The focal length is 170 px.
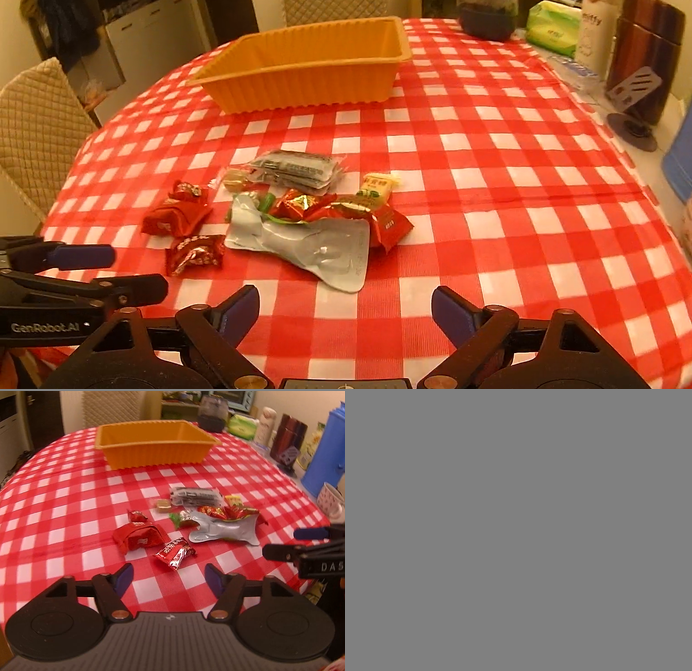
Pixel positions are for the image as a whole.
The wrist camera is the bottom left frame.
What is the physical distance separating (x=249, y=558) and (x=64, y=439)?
0.688m

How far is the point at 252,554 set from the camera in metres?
0.223

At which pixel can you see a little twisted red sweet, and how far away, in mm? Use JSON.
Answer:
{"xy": [136, 515], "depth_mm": 219}

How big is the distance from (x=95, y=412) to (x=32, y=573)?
118.6 centimetres

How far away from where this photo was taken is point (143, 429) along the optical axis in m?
0.418

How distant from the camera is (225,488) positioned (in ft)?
1.068

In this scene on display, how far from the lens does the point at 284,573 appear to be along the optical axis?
8.04 inches

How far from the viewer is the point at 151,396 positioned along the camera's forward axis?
38.05 inches

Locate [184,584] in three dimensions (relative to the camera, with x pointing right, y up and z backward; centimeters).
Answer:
(1.4, -6.1, -18.7)

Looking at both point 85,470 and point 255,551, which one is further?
point 85,470

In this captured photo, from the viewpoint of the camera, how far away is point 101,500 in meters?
0.262

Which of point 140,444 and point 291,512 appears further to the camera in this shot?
point 291,512

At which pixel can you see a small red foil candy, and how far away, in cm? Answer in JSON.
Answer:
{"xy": [175, 554], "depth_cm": 19.7}

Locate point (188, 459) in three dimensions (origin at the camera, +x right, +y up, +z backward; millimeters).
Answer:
(38, 162, -361)

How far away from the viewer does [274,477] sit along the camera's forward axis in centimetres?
40.5

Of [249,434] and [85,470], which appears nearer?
[85,470]

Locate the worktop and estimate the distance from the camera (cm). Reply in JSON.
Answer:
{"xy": [61, 508], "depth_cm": 24.3}

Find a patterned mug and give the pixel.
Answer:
(329, 503)

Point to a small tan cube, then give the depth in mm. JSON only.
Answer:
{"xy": [163, 506], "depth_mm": 254}

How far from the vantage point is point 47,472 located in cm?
30.7

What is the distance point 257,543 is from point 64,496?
34.0 centimetres

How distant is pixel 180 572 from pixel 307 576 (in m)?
0.142

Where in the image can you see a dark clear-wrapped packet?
[196,496]
